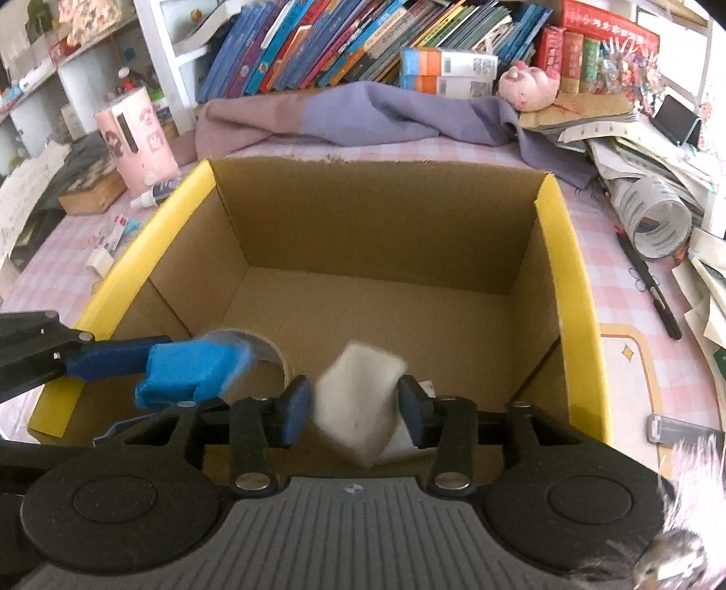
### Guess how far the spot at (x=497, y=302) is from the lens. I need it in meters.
Estimated at 0.25 meters.

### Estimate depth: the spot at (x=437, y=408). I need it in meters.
0.10 meters, roughly.

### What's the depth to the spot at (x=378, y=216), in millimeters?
Its depth is about 225 millimeters.

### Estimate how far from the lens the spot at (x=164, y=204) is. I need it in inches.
Roughly 7 inches.

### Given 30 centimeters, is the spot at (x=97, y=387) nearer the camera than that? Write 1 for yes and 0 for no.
1

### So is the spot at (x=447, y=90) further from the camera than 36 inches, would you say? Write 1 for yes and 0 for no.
0

